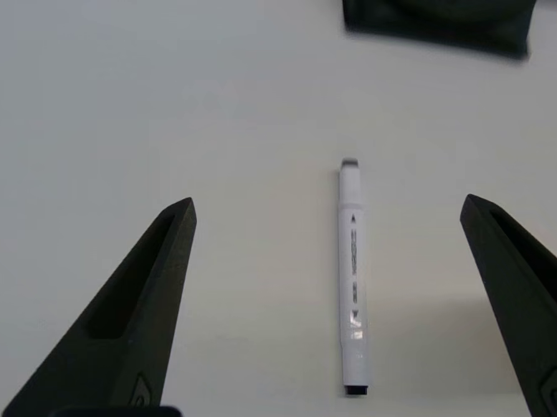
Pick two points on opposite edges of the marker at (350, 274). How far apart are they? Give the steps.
Physical size ≈ 16.2 cm
Edges: (347, 159), (355, 395)
Size in the image = √((355 − 347)² + (395 − 159)²) = 236 px
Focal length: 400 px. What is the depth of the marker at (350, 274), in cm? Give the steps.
Depth = focal length × physical size ÷ size in the image = 400 × 16.2 ÷ 236 = 27.5 cm
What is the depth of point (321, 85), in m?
0.330
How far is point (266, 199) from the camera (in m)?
0.284
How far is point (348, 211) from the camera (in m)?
0.282
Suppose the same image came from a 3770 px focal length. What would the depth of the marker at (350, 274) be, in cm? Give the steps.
Depth = focal length × physical size ÷ size in the image = 3770 × 16.2 ÷ 236 = 258.8 cm
